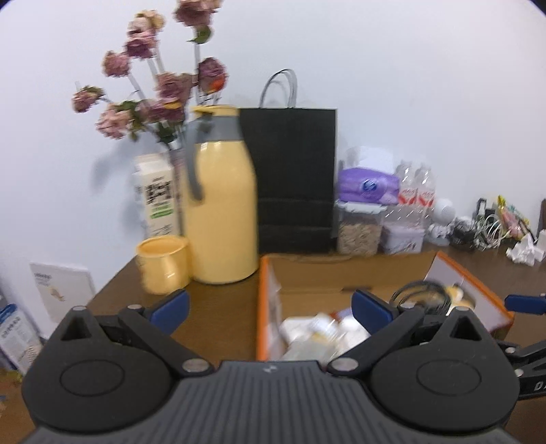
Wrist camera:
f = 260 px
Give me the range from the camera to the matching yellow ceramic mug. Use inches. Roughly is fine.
About 15 inches from the camera.

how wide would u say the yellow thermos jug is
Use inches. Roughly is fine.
Roughly 5 inches.

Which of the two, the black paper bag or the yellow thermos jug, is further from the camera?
The farther one is the black paper bag.

